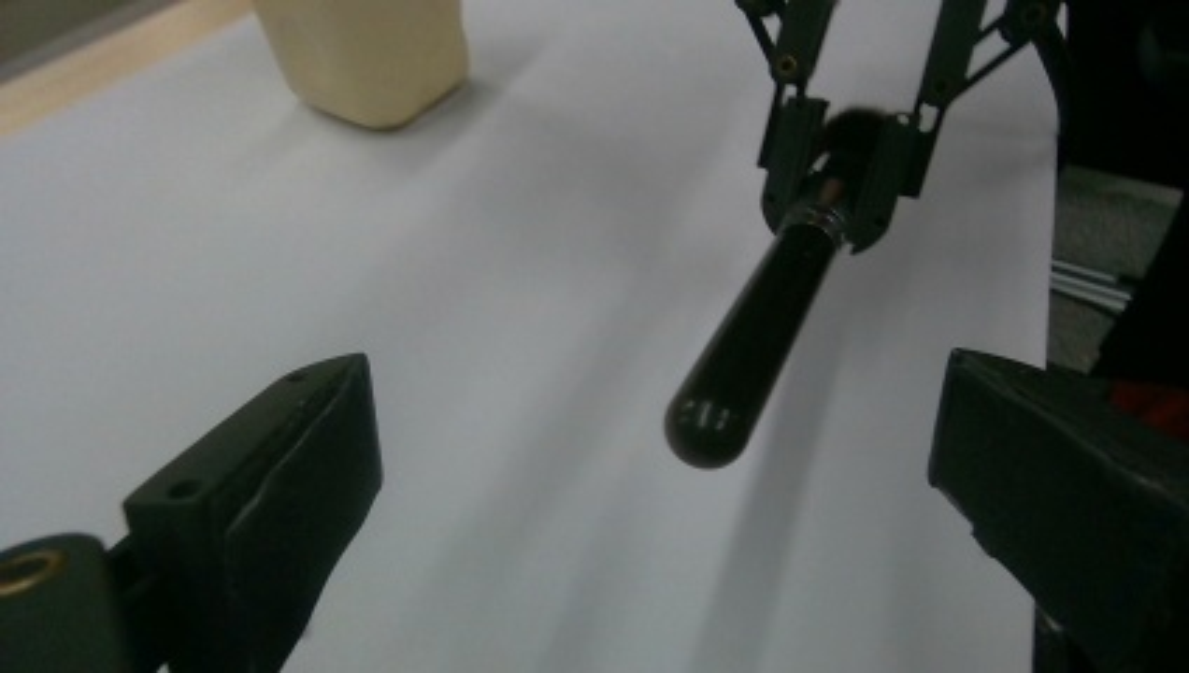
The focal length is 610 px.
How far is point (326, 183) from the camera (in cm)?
29.8
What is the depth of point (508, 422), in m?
0.219
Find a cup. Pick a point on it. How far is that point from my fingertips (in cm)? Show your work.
Where the fingertips would meet: pixel (647, 377), depth ≈ 11.4 cm
Cup: pixel (371, 54), depth ≈ 28.8 cm
Ahead = object depth − fingertip depth = 28.8 − 11.4 = 17.4 cm
Right of the fingertips ≈ -11.6 cm
Down from the fingertips ≈ -14.2 cm
Straight-line distance = √(ahead² + right² + down²) = √(17.4² + (-11.6)² + (-14.2)²) = 25.3 cm
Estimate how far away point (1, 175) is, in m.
0.297
